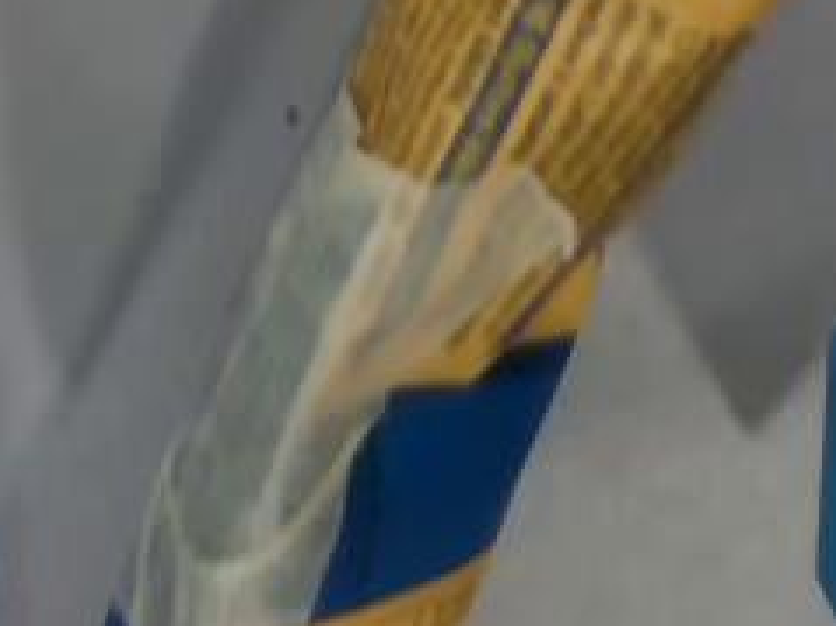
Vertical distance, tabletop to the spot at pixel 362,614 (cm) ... 2.9
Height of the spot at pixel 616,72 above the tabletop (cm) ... 3.5
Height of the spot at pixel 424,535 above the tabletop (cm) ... 2.5
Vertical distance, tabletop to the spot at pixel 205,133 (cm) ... 0.0
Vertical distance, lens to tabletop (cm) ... 20.0
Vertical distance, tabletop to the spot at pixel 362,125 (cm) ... 2.7
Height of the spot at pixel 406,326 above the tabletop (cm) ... 3.2
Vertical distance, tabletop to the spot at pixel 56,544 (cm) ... 0.0
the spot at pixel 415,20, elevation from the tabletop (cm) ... 2.5
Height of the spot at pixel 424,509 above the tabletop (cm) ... 2.5
